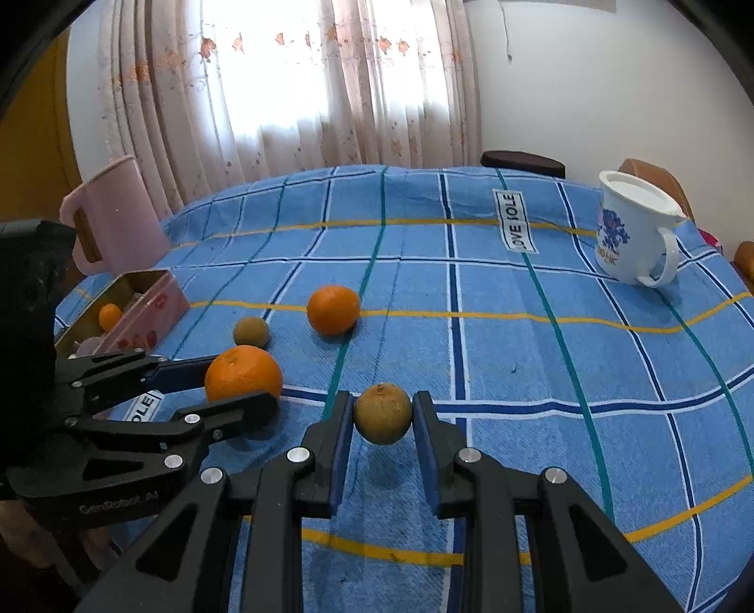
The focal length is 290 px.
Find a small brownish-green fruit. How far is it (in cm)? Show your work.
Position in the image: (383, 407)
Endpoints: (362, 435), (405, 392)
Size in pixels = √((405 - 362)² + (435 - 392)²) = 61 px
Real size ≈ 2.5 cm
Distance from the camera = focal length · real size / size in pixels = 290 · 2.5 / 61 = 11.9 cm
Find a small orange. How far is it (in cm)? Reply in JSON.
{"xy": [244, 369], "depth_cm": 14.0}
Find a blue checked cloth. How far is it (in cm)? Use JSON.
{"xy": [556, 362], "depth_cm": 15.9}
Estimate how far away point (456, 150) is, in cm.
181.2
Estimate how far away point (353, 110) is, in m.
1.125
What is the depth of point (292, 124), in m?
1.008
